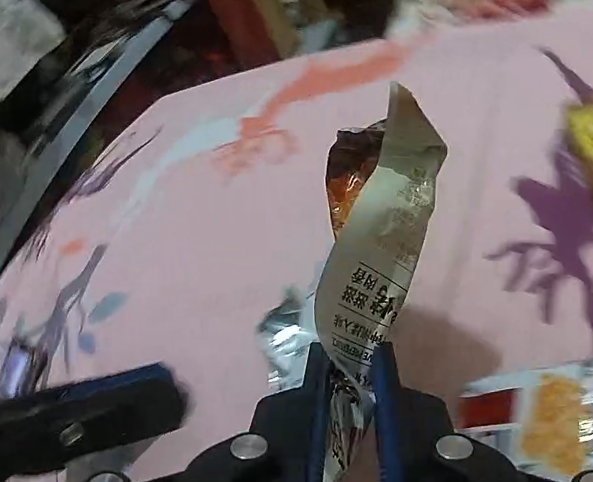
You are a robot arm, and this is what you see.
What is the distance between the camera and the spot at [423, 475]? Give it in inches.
2.8 inches
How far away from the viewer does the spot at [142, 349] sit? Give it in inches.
11.2 inches
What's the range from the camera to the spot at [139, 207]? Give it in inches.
16.9 inches
